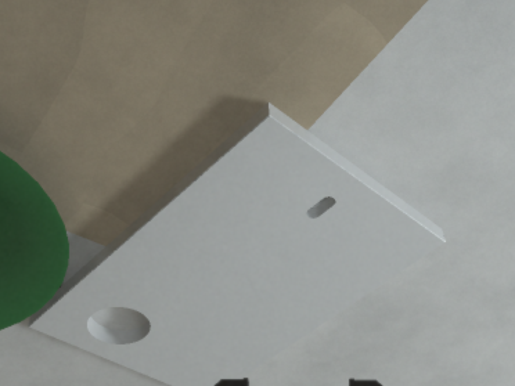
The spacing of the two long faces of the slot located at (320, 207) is 0.8 cm.
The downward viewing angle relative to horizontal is 46 degrees.
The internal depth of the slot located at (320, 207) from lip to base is 0.8 cm.
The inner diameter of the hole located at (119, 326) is 3.7 cm.
